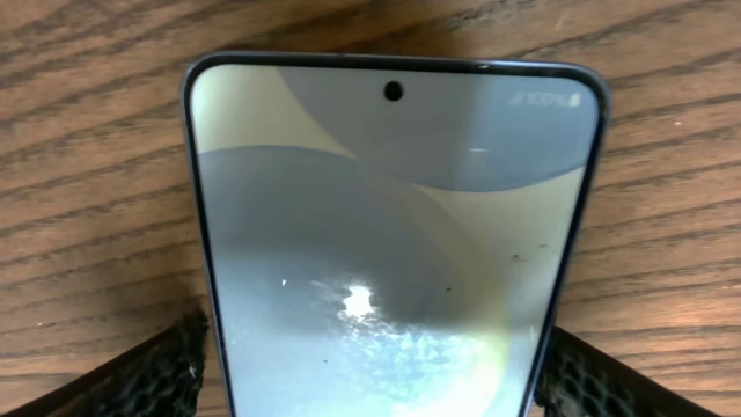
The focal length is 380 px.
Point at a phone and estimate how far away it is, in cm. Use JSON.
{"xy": [391, 169], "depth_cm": 7.4}
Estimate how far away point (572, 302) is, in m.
0.090
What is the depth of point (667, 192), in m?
0.079
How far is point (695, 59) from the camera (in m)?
0.069
